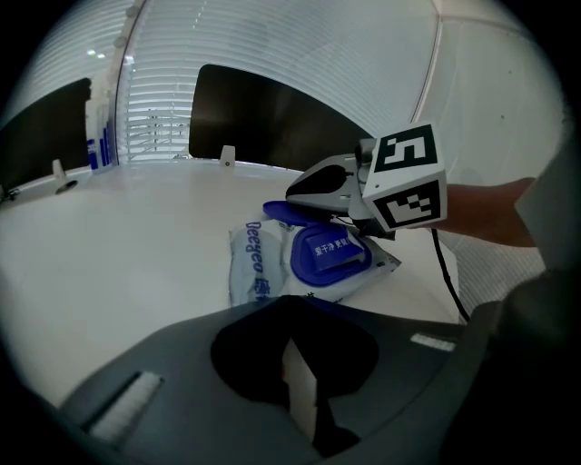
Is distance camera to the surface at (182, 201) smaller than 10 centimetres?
no

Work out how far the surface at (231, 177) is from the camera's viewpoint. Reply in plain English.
The photo places the surface at (231, 177) at a depth of 28.1 centimetres.

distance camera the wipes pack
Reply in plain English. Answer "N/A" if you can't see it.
Seen from the camera, the wipes pack lies at a depth of 12.3 centimetres.

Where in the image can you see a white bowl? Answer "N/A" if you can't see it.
N/A

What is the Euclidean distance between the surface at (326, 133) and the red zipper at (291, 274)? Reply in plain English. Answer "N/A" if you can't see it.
N/A

